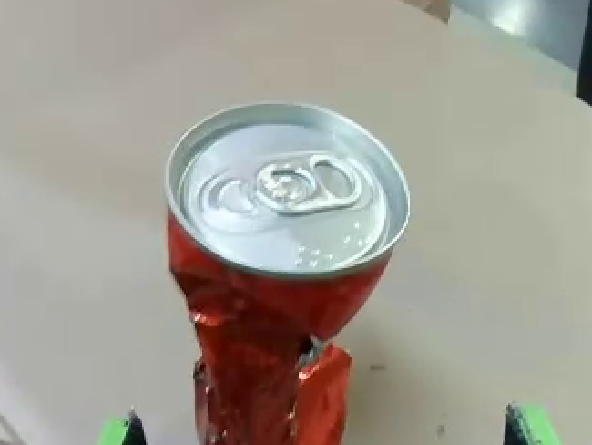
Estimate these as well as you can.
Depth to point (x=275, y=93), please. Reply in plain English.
Maybe 31.7 cm.
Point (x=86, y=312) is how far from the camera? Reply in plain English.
I'd estimate 25.4 cm.
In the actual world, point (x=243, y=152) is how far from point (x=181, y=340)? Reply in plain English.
~12.4 cm
